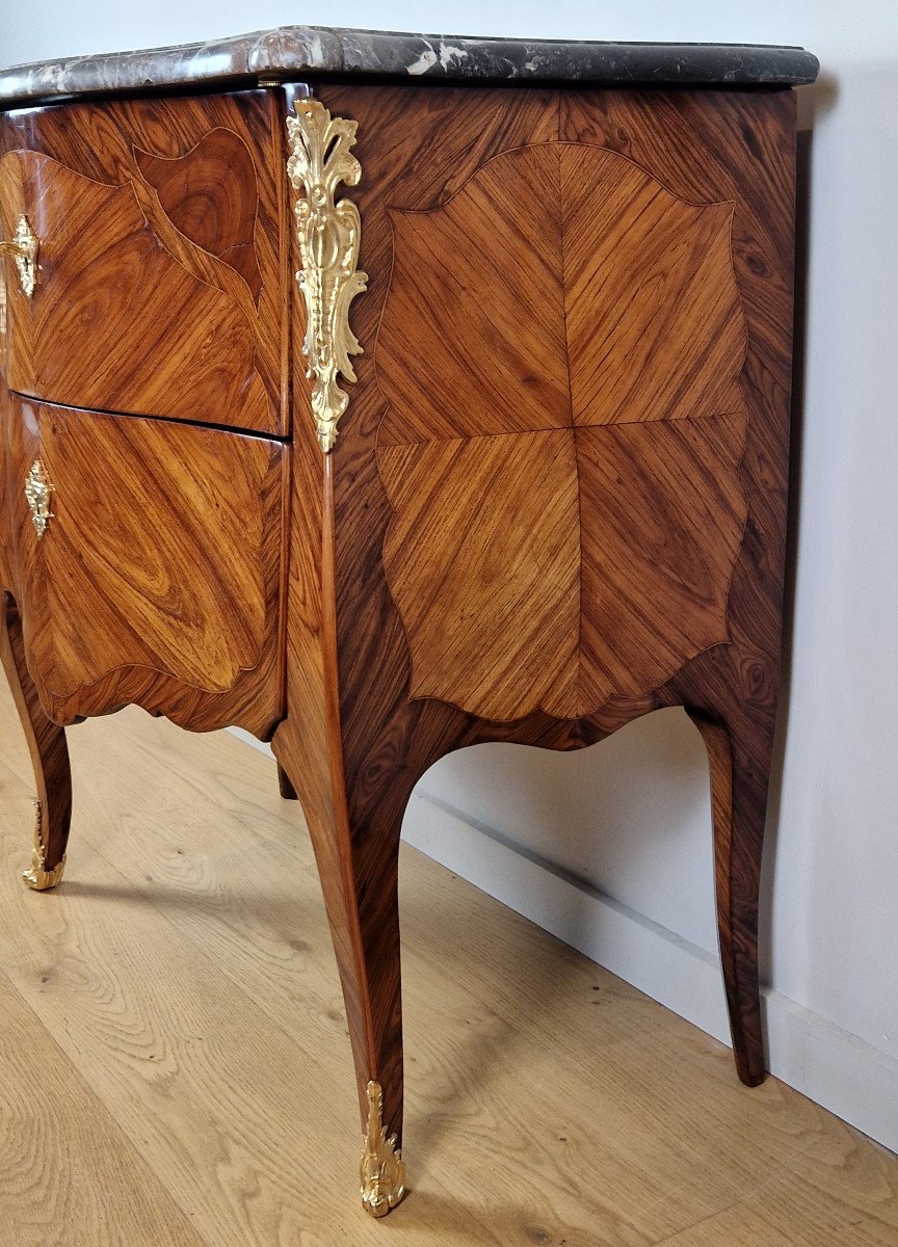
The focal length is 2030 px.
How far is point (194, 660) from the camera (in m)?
1.562
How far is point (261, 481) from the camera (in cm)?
145.9
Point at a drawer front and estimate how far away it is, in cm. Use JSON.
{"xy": [148, 565], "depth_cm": 158.4}
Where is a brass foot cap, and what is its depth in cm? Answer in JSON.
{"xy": [380, 1161], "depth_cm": 155.7}
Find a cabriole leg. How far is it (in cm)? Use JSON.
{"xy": [364, 967], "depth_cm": 150.1}
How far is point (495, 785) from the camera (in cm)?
207.7
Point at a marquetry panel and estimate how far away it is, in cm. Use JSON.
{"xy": [560, 431], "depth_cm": 145.4}
